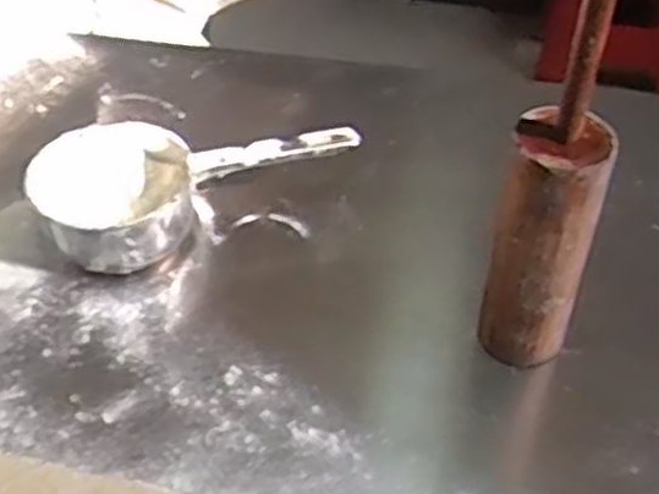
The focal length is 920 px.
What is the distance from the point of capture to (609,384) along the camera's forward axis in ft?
2.877

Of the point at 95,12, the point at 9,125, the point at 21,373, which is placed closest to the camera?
the point at 21,373

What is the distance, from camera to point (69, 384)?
2.811 ft

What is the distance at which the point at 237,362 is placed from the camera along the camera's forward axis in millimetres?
873

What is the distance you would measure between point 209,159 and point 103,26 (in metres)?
0.760

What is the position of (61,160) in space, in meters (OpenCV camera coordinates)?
(-0.276, -0.088, 0.952)

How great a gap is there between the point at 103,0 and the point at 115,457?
1164 millimetres

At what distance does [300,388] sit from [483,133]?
0.572m

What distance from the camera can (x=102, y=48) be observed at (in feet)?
4.256

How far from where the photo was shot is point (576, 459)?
0.811 meters

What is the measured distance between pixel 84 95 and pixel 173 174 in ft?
0.849

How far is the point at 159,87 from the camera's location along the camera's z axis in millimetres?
1265

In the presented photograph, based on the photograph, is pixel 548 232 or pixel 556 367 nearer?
pixel 548 232

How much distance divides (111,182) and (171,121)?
184 mm

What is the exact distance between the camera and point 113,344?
35.06 inches

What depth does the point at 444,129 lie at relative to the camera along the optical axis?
1.245 m

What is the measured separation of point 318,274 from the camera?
101.8cm

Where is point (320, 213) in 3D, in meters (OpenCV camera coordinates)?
(-0.010, -0.037, 1.029)

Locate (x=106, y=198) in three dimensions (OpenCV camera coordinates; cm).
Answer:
(-23.4, -5.0, 96.7)

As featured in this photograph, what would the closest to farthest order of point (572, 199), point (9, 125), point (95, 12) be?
1. point (572, 199)
2. point (9, 125)
3. point (95, 12)

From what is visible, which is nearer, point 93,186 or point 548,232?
point 548,232

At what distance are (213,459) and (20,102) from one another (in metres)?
0.620

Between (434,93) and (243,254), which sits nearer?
(243,254)
